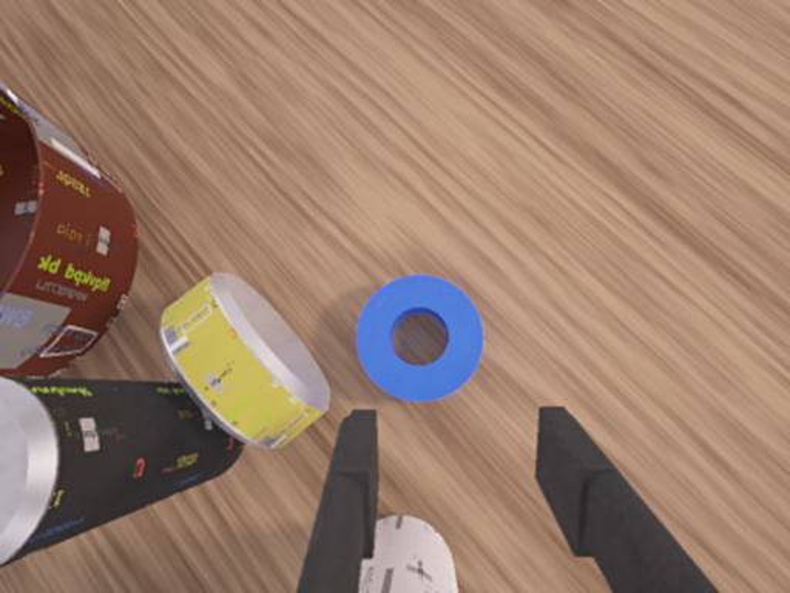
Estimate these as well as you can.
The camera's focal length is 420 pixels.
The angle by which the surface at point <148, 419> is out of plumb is 0°.
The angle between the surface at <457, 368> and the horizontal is 0°.
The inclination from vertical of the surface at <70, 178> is 2°.
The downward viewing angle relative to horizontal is 77°.
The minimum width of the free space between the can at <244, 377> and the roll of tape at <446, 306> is 21 millimetres.
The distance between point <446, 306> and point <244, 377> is 111 millimetres.
